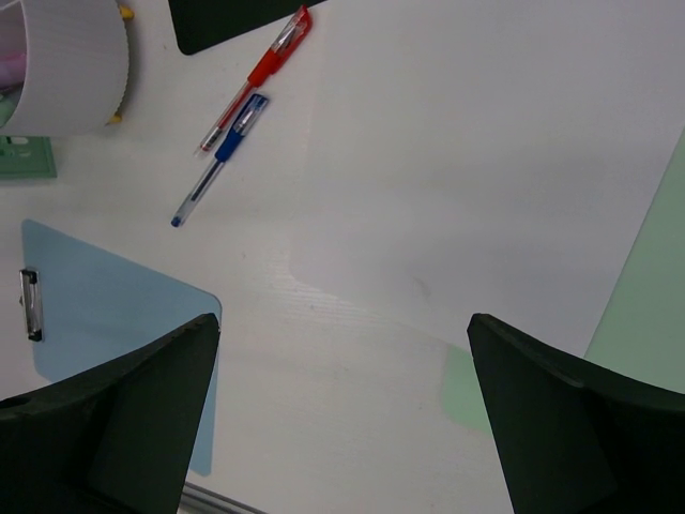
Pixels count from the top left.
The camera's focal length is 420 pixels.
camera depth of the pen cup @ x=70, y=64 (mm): 307
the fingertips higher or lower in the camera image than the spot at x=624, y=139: lower
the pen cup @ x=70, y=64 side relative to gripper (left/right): left
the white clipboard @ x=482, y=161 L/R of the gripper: right
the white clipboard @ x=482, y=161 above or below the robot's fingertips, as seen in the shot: above
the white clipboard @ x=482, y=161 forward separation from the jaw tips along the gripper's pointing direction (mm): 136
